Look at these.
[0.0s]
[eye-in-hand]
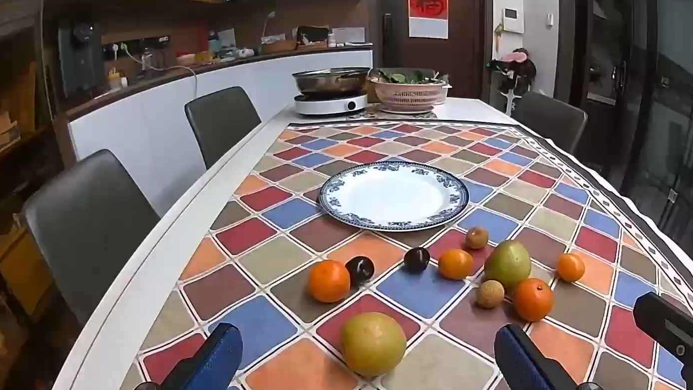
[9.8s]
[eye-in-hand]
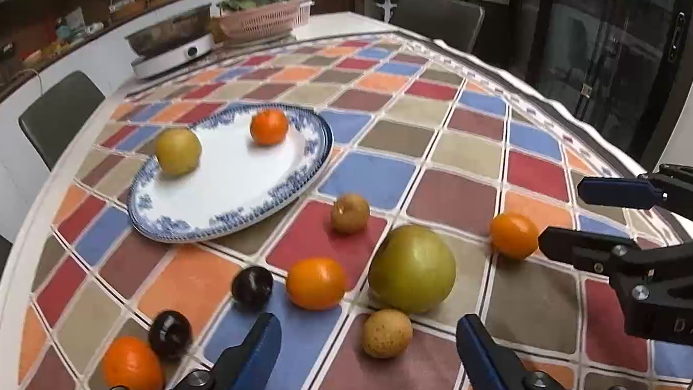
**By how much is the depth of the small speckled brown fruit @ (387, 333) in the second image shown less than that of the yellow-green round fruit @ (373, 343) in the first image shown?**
5.3 centimetres

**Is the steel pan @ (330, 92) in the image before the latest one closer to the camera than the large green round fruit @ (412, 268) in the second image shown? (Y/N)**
N

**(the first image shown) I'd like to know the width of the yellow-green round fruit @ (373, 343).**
4.7 centimetres

